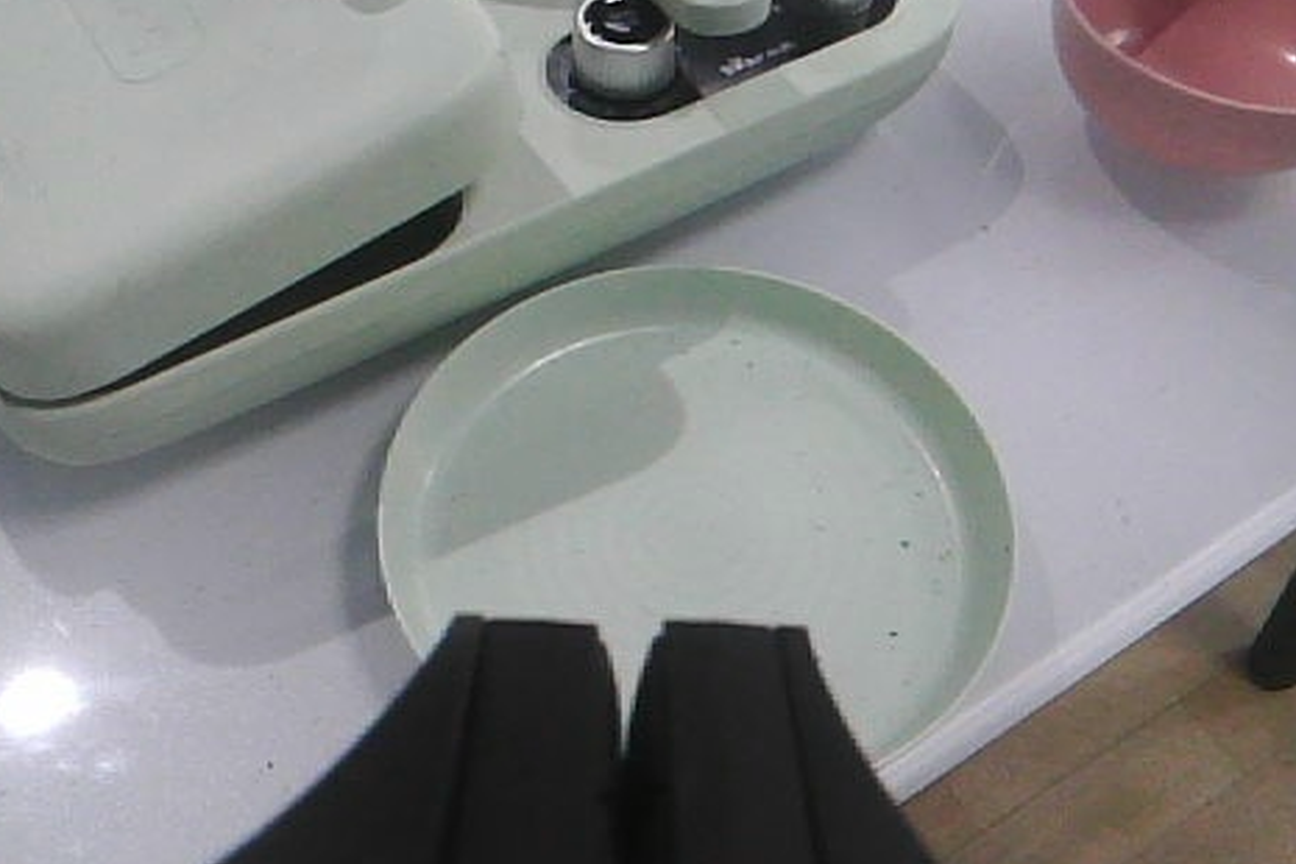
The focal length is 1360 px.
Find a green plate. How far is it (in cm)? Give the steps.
Pixel: (659, 444)
Opposite edges: (404, 419), (1010, 560)
Size in the image = sqrt((1010 - 404)**2 + (560 - 419)**2) = 622 px
Physical size ~ 18.5 cm
Depth = focal length * physical size / size in the image = 1360 * 18.5 / 622 = 40.5 cm
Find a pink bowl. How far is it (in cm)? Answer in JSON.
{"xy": [1238, 26], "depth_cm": 55.1}
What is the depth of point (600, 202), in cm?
42.7
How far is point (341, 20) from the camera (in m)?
0.376
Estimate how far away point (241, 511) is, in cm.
41.7
